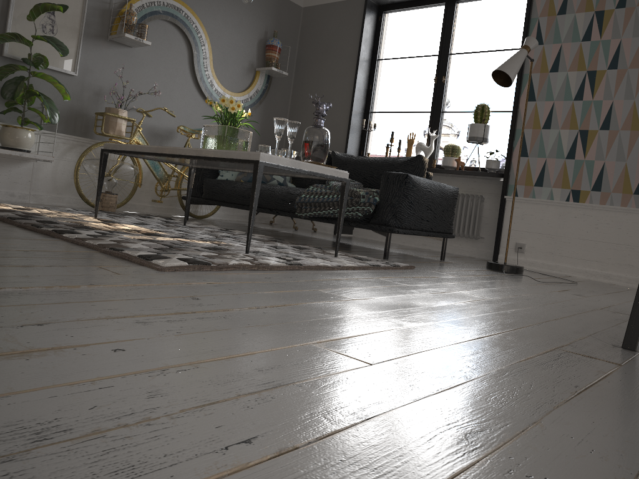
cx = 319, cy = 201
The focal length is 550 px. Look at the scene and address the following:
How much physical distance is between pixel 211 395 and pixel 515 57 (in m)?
3.70

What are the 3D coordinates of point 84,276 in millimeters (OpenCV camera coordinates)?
(-672, 214, 1579)

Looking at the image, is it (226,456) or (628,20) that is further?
(628,20)

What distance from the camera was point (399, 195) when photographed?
364cm

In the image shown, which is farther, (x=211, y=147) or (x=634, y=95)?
(x=634, y=95)

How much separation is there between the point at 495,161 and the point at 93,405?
15.2 ft

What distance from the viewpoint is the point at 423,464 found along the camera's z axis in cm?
67

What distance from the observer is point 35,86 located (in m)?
4.38

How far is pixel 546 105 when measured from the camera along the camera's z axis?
15.4ft

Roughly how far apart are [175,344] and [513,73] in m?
3.45

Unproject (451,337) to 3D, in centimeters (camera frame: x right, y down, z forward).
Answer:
(34, 35, 143)

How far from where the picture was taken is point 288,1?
6.43 m

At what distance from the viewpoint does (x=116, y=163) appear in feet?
14.2

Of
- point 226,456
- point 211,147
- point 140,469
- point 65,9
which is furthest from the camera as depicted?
point 65,9

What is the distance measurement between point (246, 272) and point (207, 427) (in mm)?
1461

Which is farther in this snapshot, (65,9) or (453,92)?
(453,92)

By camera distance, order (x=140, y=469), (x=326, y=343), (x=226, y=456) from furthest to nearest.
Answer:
(x=326, y=343) → (x=226, y=456) → (x=140, y=469)

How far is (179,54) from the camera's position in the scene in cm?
537

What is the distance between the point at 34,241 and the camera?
222 centimetres

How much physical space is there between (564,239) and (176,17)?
4.02 metres

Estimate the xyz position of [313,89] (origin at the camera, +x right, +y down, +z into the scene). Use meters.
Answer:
(-0.07, -1.30, 6.39)

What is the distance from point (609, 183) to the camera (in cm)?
433

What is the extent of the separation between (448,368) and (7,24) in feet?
14.2
